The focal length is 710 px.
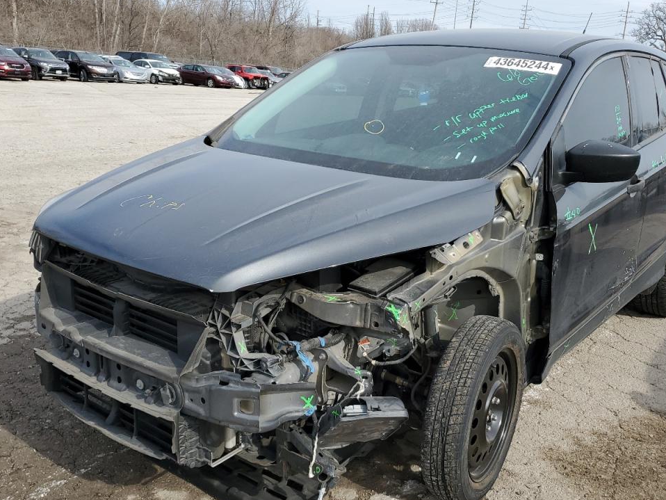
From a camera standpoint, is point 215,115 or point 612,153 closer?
point 612,153

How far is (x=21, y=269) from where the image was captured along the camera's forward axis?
19.7ft

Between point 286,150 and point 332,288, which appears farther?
point 286,150

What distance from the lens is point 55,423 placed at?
3.64 metres

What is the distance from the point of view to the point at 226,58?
70049 mm

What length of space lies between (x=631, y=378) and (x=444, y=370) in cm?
230

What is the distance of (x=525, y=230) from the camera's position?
3142 mm

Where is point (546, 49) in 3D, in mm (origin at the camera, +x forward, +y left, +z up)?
(3709, -1112, 1044)

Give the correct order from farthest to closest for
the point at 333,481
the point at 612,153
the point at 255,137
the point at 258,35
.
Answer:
the point at 258,35 > the point at 255,137 > the point at 612,153 > the point at 333,481

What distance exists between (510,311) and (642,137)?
5.71 ft

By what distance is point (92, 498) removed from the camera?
120 inches

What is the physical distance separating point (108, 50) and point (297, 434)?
61982 millimetres

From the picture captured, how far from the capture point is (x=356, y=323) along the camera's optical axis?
99.3 inches

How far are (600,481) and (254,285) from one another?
2000 millimetres

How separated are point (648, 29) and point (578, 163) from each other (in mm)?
71994

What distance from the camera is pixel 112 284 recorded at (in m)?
2.82

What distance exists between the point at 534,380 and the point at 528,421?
46cm

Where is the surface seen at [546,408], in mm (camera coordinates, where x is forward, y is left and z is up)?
(4066, -1228, -914)

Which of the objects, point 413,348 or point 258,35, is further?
point 258,35

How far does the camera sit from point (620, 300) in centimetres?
424

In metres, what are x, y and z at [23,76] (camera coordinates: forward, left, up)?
(28.98, 12.49, 6.99)

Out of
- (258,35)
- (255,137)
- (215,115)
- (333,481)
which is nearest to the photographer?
(333,481)

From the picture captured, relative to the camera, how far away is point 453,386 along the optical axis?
2743 millimetres
